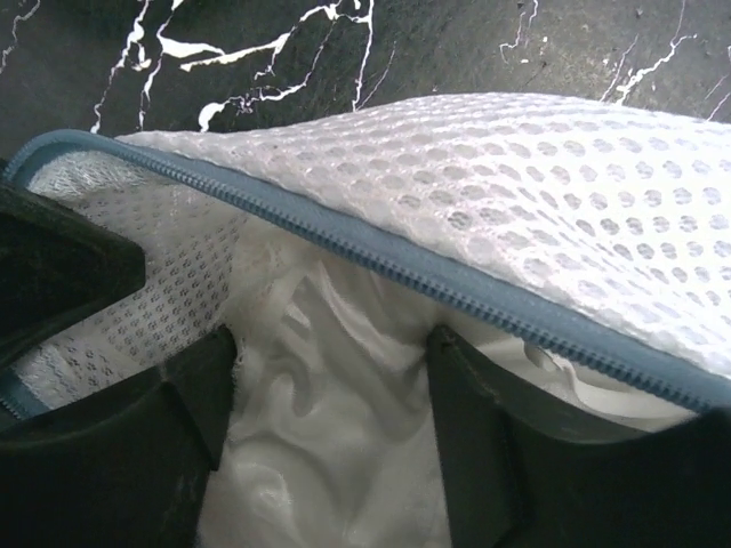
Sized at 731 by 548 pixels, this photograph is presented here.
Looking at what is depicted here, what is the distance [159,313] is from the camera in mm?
129

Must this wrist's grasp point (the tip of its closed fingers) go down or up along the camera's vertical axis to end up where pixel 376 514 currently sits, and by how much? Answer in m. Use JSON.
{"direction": "down", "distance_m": 0.044}

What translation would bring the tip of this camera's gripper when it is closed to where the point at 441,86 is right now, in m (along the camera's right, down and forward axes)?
(0.035, -0.079, 0.010)

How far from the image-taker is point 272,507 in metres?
0.126

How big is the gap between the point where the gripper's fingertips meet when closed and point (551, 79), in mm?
107

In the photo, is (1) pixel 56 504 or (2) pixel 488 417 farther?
(2) pixel 488 417

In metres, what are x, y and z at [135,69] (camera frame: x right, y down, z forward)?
(-0.075, -0.067, 0.160)

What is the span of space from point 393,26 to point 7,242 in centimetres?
12.5

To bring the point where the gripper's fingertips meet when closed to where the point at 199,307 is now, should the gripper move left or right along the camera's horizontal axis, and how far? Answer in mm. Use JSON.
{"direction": "left", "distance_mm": 34}

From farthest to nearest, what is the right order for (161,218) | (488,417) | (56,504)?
(161,218), (488,417), (56,504)

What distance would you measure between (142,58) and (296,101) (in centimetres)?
5.3

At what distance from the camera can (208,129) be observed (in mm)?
161

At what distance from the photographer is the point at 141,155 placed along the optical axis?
8.1cm

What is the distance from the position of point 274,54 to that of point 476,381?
12.2 cm

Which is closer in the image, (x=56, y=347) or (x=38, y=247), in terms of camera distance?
(x=38, y=247)

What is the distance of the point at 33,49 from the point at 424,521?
0.620 ft

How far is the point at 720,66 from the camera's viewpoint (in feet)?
0.513

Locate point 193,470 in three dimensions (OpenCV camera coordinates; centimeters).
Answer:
(-3.3, 3.8, 9.3)

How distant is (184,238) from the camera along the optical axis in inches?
4.80

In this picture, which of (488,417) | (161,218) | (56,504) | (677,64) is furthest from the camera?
(677,64)

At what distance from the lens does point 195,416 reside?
0.095 meters

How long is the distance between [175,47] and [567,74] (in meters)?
0.126

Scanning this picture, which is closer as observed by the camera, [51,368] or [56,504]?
[56,504]

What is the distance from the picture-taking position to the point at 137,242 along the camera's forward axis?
11.8cm

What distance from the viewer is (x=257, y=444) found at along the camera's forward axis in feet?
0.422

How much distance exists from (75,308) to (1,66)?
10.8cm

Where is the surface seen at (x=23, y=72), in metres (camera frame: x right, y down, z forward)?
(-0.113, -0.067, 0.161)
